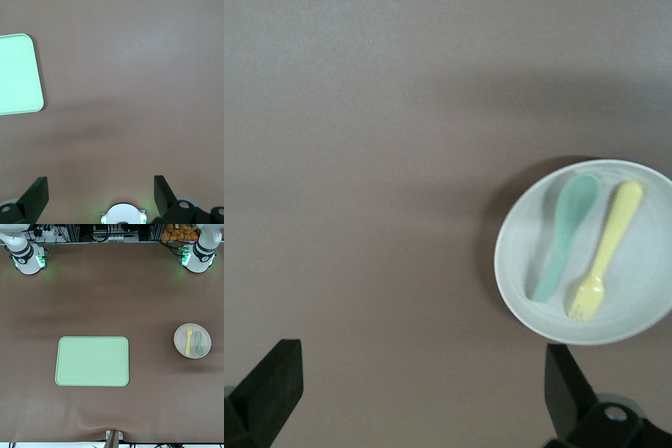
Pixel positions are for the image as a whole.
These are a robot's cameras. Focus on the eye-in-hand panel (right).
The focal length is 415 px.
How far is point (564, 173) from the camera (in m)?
0.399
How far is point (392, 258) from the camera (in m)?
0.429
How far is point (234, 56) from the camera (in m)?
0.364
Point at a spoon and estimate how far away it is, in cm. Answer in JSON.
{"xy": [564, 236], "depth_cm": 40.8}
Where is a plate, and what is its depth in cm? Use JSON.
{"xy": [660, 271], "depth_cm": 43.0}
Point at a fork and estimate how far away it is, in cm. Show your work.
Location: (606, 252)
Endpoints: (578, 320), (633, 180)
Size in pixels = √((633 - 578)² + (320 - 180)²) = 150 px
Real size ≈ 16.0 cm
Depth = focal length × real size / size in pixels = 415 × 16.0 / 150 = 44.3 cm
